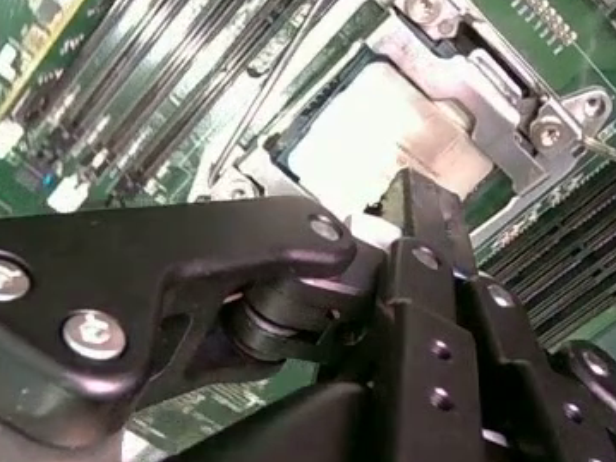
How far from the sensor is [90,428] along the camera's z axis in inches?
2.88

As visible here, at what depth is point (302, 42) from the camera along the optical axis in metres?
0.17

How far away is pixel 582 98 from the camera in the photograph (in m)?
0.17

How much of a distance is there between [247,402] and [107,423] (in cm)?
17.1

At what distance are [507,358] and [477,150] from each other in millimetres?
83

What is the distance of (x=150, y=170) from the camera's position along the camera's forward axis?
0.640ft

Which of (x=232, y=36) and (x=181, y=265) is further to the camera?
(x=232, y=36)

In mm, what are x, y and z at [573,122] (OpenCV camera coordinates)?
(69, -28, 173)

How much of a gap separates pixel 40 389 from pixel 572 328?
178mm

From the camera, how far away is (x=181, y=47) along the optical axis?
175 millimetres

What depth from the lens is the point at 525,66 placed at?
169 mm

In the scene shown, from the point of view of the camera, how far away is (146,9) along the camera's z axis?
0.562 feet

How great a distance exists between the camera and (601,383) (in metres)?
0.11

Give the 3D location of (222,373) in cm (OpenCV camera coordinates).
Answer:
(-1.4, 2.3, 10.9)

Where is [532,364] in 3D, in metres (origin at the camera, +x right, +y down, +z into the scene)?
(0.034, 0.020, 0.101)

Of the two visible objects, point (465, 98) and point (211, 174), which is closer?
point (465, 98)

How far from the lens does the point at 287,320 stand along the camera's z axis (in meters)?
0.11

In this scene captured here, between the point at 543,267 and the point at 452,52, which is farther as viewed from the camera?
the point at 543,267

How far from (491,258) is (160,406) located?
0.13 metres

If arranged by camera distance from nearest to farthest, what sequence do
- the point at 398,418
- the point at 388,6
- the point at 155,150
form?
the point at 398,418
the point at 388,6
the point at 155,150

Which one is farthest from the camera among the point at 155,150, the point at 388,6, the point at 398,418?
the point at 155,150

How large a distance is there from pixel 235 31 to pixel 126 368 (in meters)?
0.12

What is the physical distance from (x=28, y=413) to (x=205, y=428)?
7.30 inches
